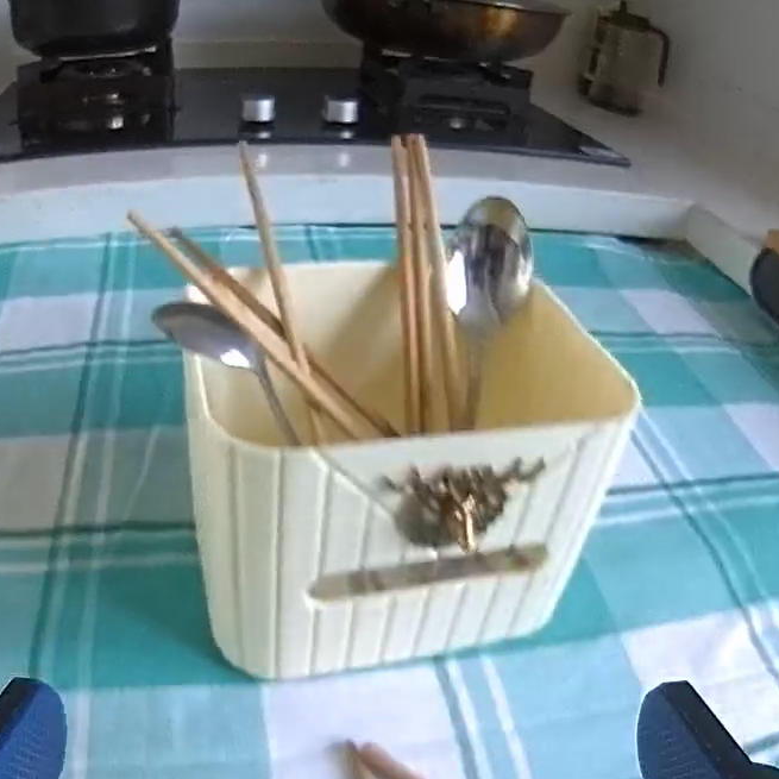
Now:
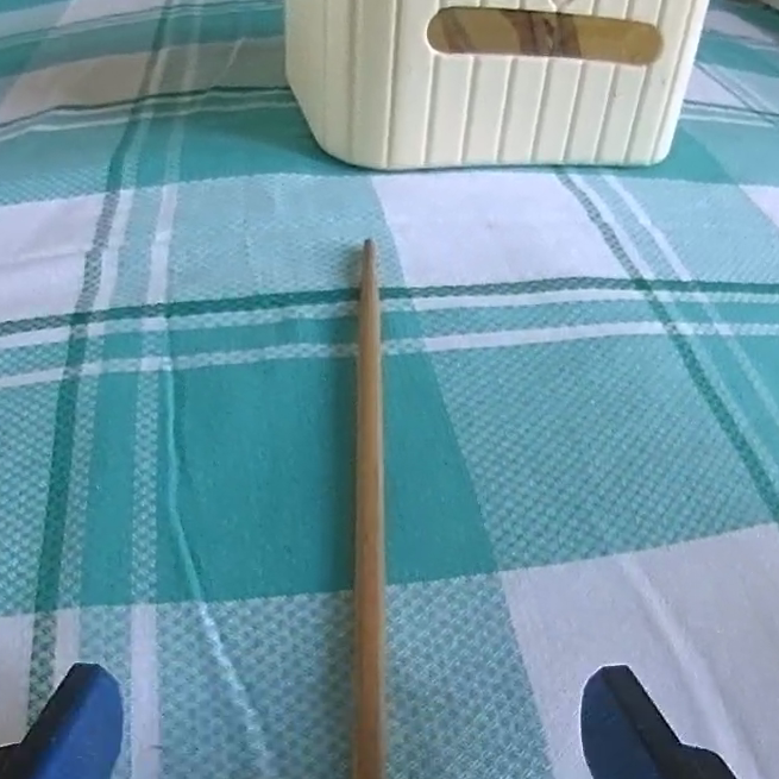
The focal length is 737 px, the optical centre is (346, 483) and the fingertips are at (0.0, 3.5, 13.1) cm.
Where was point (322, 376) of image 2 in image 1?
out of view
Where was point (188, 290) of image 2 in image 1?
out of view
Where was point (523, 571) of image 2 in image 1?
out of view
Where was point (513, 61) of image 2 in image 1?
[392, 595]
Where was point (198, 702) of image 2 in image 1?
out of view
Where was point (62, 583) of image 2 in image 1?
out of view
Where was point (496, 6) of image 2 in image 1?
[375, 565]
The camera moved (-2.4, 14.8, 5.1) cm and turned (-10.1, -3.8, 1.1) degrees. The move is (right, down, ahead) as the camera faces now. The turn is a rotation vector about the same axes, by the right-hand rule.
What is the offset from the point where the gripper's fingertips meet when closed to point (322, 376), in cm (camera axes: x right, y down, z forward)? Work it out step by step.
In image 1: out of view, so can't triangulate
Depth by eye: about 19.2 cm
Right of the camera = (x - centre x) * depth / focal length = (322 - 346) * 19.2 / 737 = -0.6 cm
Down from the camera = (y - centre y) * depth / focal length = (376 - 483) * 19.2 / 737 = -2.8 cm
From the fingertips = (right, down, depth) - fingertips = (-0.6, -2.8, 19.2) - (0.0, 3.5, 13.1) = (-0.6, -6.3, 6.1) cm
Is that point where the fingertips would close? no
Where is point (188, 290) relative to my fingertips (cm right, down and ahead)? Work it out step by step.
In image 1: out of view, so can't triangulate
Depth by eye: about 21.3 cm
Right of the camera: about -4.7 cm
Down from the camera: about -5.8 cm
From the fingertips = (right, down, depth) - fingertips = (-4.7, -5.8, 21.3) - (0.0, 3.5, 13.1) = (-4.7, -9.3, 8.2) cm
Is that point where the fingertips would close? no
